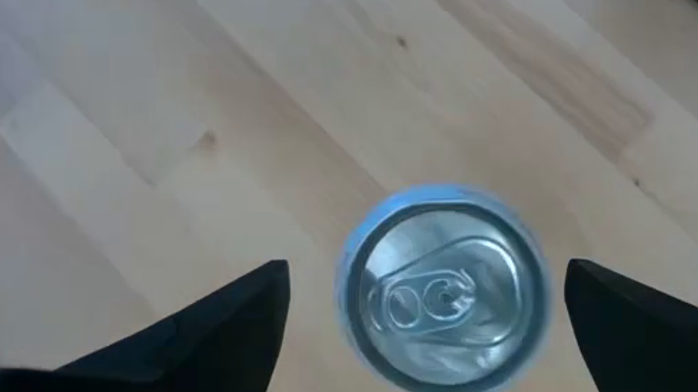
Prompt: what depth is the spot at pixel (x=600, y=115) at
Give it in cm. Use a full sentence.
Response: In camera coordinates, the spot at pixel (x=600, y=115) has a depth of 22.8 cm.

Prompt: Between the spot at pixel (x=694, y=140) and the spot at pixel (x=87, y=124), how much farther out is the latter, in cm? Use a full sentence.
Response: The depth gap between the spot at pixel (x=694, y=140) and the farther spot at pixel (x=87, y=124) is 5.7 cm.

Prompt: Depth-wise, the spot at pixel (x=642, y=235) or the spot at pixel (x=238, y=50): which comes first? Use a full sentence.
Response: In the comparison between the spot at pixel (x=642, y=235) and the spot at pixel (x=238, y=50), the closer to the camera is the spot at pixel (x=642, y=235).

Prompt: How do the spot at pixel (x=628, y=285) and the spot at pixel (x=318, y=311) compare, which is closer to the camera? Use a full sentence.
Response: When the spot at pixel (x=628, y=285) and the spot at pixel (x=318, y=311) are compared by distance to the camera, the closer is the spot at pixel (x=628, y=285).

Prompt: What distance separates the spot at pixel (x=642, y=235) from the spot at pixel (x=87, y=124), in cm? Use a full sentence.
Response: The segment joining the spot at pixel (x=642, y=235) and the spot at pixel (x=87, y=124) has a length of 31.6 cm.

